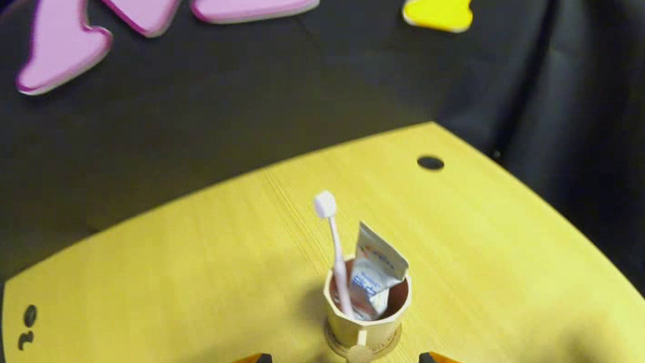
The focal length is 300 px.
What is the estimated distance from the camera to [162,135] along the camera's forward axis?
1.169ft

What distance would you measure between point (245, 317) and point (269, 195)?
0.725 feet

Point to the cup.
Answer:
(366, 307)

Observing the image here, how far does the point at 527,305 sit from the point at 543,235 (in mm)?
151

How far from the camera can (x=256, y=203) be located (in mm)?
444

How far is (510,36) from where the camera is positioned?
18.86 inches

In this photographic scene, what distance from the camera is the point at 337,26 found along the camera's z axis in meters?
0.352

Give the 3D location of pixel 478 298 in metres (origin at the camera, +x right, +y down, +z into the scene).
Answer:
(0.194, 0.159, 0.298)

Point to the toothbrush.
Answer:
(334, 247)

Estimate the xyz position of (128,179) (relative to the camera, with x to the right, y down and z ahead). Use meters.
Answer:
(-0.288, -0.018, 0.370)

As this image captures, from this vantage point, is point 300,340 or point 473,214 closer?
point 300,340

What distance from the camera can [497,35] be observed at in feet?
1.524

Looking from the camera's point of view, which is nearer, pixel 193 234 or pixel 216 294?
pixel 216 294

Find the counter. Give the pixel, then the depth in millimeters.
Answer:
[176,289], 326 millimeters

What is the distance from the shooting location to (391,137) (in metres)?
0.585

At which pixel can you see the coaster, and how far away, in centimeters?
(338,346), 26.4 centimeters

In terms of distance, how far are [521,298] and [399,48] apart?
46.1 centimetres

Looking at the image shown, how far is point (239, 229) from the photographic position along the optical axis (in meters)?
0.405

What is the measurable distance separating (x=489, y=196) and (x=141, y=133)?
53.8 centimetres

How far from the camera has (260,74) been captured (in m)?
0.368

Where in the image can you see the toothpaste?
(375, 269)

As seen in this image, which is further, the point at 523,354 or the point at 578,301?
the point at 578,301
